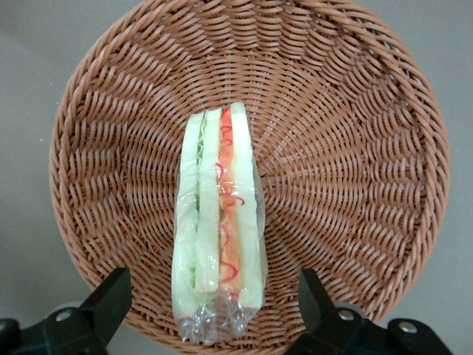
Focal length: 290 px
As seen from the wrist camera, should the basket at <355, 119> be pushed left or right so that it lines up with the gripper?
left

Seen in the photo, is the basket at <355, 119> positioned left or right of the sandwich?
right

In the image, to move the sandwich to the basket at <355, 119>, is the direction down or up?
up

